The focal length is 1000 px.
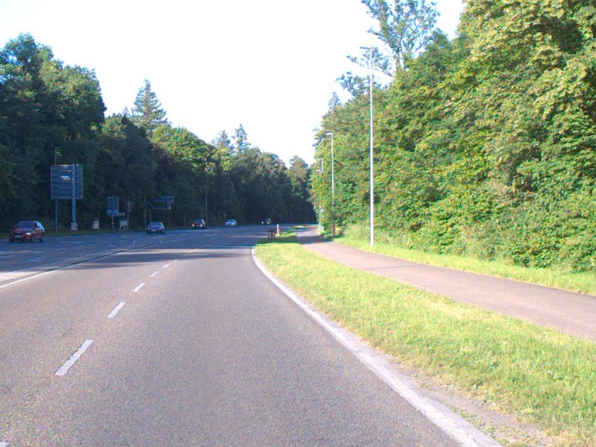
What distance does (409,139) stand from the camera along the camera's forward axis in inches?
2191

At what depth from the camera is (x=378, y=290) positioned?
22801mm

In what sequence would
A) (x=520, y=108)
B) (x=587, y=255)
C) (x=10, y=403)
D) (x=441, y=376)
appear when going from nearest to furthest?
(x=10, y=403), (x=441, y=376), (x=587, y=255), (x=520, y=108)

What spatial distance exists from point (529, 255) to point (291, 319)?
1359cm

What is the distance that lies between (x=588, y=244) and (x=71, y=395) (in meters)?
16.9

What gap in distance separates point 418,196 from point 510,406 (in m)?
38.3

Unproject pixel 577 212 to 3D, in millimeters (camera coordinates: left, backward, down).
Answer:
(-6687, -24746, -257)

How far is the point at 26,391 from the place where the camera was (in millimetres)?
8667

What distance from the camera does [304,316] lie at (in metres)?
16.4

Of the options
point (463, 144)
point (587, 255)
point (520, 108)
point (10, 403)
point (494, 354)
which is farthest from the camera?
point (463, 144)

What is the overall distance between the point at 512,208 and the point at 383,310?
1649cm

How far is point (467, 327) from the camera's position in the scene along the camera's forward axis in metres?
14.8

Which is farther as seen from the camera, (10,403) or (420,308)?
(420,308)

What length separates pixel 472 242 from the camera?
3460 cm

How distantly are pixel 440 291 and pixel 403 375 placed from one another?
12800mm

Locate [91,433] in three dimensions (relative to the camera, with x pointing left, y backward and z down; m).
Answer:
(1.46, -7.00, 1.41)

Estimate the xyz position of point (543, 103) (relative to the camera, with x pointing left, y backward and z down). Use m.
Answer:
(-6.68, -27.99, -3.12)

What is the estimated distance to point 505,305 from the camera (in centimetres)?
1892

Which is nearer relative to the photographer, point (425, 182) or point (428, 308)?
point (428, 308)

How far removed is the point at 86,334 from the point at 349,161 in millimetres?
65217

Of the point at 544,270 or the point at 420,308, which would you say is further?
the point at 544,270

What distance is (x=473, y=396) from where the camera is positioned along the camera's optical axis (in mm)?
9139

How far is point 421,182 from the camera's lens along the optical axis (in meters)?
46.5
